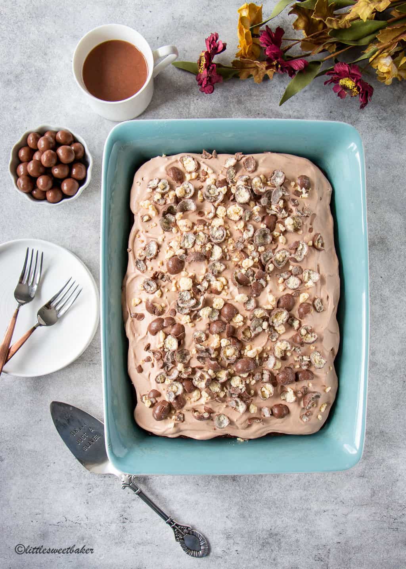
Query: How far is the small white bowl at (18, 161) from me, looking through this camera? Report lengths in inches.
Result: That's 26.3in.
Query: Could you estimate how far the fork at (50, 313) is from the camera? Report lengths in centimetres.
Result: Depth: 66.5cm.
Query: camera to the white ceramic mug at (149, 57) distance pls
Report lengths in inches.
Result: It's about 25.1in away.
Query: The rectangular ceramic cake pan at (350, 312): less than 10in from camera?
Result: no
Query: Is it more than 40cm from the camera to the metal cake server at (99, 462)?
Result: yes
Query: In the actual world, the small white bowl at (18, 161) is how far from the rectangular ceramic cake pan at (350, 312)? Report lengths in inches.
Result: Around 15.0in.
